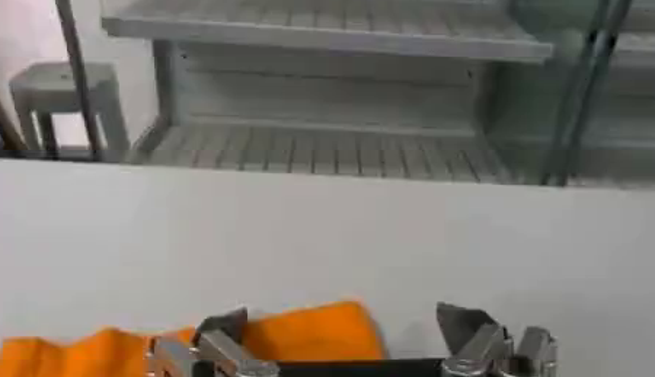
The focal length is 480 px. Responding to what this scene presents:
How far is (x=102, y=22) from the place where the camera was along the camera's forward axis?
0.98m

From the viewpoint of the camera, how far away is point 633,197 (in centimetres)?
33.6

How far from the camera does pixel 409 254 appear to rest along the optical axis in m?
0.27

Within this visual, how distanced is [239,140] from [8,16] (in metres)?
0.90

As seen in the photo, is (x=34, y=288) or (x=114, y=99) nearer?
(x=34, y=288)

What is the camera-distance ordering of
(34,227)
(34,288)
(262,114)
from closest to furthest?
(34,288)
(34,227)
(262,114)

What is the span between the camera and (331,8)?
1111 mm

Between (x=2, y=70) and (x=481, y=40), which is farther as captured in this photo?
(x=2, y=70)

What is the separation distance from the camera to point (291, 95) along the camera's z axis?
138.3 centimetres

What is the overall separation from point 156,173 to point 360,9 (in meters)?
0.89

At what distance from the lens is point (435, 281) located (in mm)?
251

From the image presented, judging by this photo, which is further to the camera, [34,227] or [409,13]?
[409,13]

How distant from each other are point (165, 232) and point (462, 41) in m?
0.83

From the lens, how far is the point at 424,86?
4.439 ft

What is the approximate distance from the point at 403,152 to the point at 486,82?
11.81 inches

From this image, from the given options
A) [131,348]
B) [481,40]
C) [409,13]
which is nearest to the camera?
[131,348]

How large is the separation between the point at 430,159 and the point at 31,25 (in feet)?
4.36

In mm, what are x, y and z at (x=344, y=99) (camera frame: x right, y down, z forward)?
(48, -249, 1380)

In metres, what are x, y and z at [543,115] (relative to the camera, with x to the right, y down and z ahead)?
(0.465, -0.156, 1.037)

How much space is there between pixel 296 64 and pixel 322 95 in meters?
0.11

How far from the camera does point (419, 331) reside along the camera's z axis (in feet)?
0.72

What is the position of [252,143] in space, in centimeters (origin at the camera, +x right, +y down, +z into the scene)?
(-20.5, -12.2, 133.7)

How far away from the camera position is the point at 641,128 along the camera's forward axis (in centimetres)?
108.1
